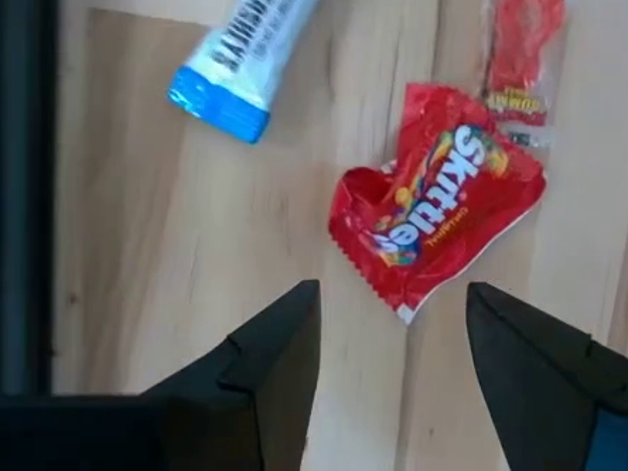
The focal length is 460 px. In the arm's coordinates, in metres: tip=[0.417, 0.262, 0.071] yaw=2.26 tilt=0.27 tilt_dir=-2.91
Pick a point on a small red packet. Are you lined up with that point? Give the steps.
Small red packet: at (417, 217)
Going straight down, the gripper lands at: (364, 255)
Gap right in the image ≈ 0.018 m
Gap up in the image ≈ 0.015 m
Image right, in the arm's axes = (cos(yaw), sin(yaw)) = (cos(2.26), sin(2.26)) = (-0.636, 0.772)
Image up, in the arm's axes = (-sin(yaw), cos(yaw)) = (-0.772, -0.636)
Move = gap right × image right + gap up × image up = 0.018 × (-0.636, 0.772) + 0.015 × (-0.772, -0.636) = (-0.023, 0.004) m
Target = tip + move = (0.417, 0.262) + (-0.023, 0.004) = (0.394, 0.266) m
Distance to move = √((-0.023)² + 0.004²) = 0.023 m
Lined up (within 0.02 m)? 0.023 ≥ 0.02, so no
